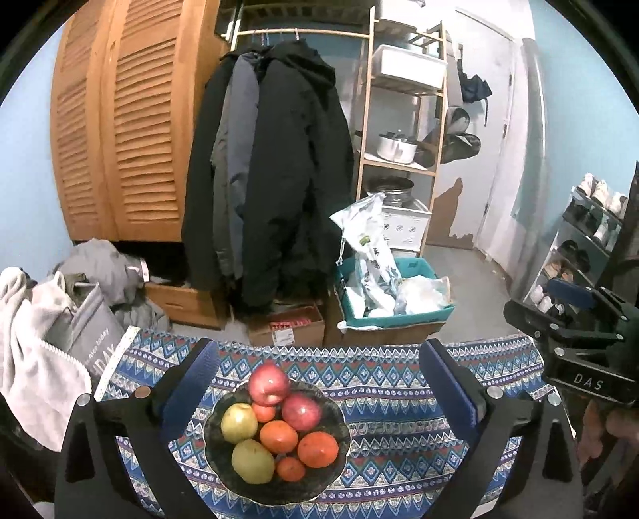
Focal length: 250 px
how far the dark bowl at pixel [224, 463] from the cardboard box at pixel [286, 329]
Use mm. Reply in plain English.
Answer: Straight-line distance, the dark bowl at pixel [224, 463] to the cardboard box at pixel [286, 329]: 543mm.
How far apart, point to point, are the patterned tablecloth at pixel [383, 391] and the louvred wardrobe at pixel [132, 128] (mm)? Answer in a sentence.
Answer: The louvred wardrobe at pixel [132, 128] lies at a distance from the patterned tablecloth at pixel [383, 391] of about 970mm.
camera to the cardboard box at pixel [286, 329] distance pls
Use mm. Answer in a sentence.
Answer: From where the picture was taken, the cardboard box at pixel [286, 329] is about 826mm away.
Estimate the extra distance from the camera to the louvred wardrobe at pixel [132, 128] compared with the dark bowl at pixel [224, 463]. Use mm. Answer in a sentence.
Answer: Compared with the dark bowl at pixel [224, 463], the louvred wardrobe at pixel [132, 128] is farther from the lens by 189mm.
